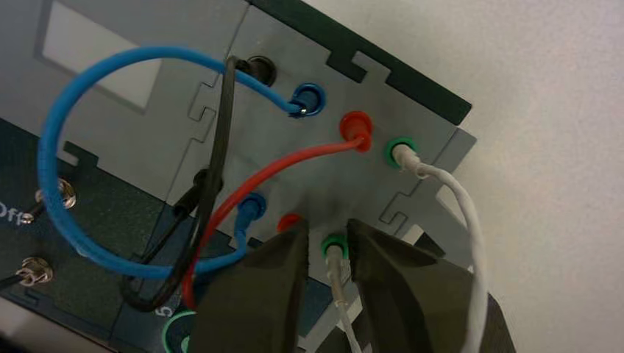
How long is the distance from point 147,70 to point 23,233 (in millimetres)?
123

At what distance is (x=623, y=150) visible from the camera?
135 millimetres

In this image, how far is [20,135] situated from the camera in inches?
5.90

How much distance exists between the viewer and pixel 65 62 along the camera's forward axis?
140 millimetres

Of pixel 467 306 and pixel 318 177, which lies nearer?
pixel 467 306

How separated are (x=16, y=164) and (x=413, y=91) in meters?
0.19

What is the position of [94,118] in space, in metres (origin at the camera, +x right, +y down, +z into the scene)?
(-0.100, -0.028, 0.146)

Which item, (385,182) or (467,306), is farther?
(385,182)

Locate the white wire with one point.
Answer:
(477, 257)

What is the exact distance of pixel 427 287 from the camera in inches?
3.00

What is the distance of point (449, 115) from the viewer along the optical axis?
0.13 meters

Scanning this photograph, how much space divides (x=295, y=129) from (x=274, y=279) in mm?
77

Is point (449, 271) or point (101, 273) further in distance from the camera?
point (101, 273)

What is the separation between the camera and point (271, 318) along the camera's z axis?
6.9 cm

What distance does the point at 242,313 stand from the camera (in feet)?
0.23

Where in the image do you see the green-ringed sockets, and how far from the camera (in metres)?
(397,151), 0.134 metres

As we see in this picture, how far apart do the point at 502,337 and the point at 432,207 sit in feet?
0.26

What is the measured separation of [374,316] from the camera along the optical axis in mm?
109

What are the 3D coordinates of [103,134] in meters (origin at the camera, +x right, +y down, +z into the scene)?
(-0.098, -0.021, 0.149)
